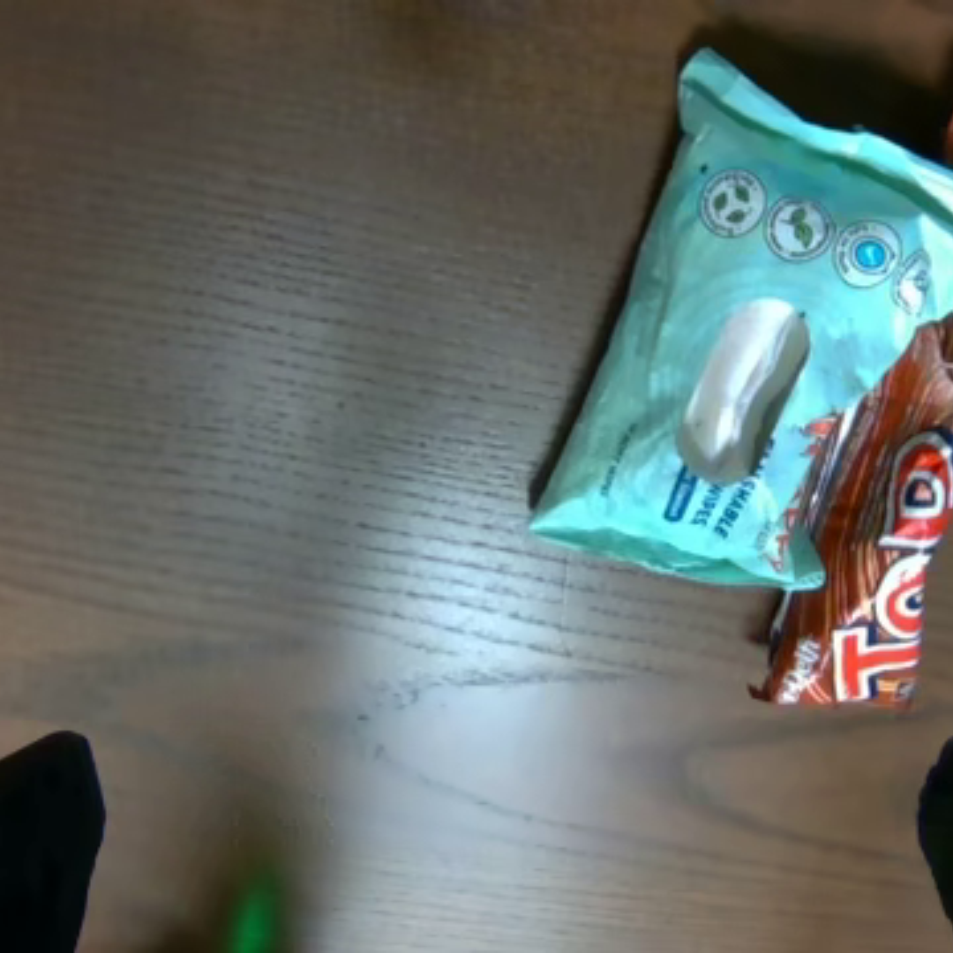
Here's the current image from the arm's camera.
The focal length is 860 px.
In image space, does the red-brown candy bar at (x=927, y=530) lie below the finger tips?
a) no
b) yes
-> a
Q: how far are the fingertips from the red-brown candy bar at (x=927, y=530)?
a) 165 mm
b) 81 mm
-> a
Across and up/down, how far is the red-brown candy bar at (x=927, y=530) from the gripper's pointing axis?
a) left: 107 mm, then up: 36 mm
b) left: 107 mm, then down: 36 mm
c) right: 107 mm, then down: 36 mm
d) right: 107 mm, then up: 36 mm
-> c
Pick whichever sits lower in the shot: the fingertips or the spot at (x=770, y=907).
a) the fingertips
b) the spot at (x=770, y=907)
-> b
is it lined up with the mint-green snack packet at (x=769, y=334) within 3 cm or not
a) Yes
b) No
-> b
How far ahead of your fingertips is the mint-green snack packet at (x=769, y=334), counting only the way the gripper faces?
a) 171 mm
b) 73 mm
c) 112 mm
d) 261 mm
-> c
